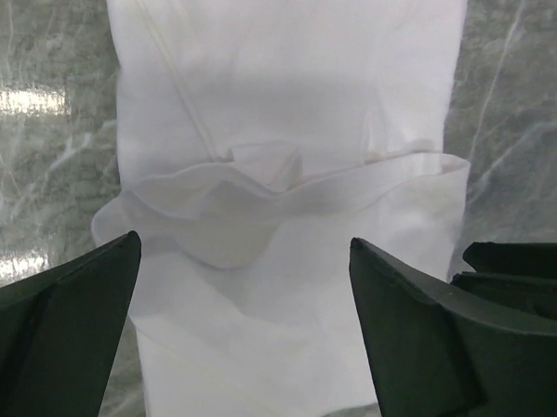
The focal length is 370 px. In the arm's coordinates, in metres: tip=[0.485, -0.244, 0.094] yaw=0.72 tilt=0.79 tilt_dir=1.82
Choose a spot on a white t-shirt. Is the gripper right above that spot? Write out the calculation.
White t-shirt: pixel (287, 88)
Going straight down, the gripper lands at: (197, 207)
Error right in the image ≈ 0.058 m
Error up in the image ≈ 0.071 m
Image right, in the arm's axes = (cos(yaw), sin(yaw)) = (cos(0.72), sin(0.72)) = (0.752, 0.659)
Image up, in the arm's axes = (-sin(yaw), cos(yaw)) = (-0.659, 0.752)
Move = error right × image right + error up × image up = 0.058 × (0.752, 0.659) + 0.071 × (-0.659, 0.752) = (-0.003, 0.092) m
New position = tip + move = (0.485, -0.244) + (-0.003, 0.092) = (0.482, -0.152) m
Length of the move = √((-0.003)² + 0.092²) = 0.092 m
Lined up (within 0.02 m)? 0.092 ≥ 0.02, so no
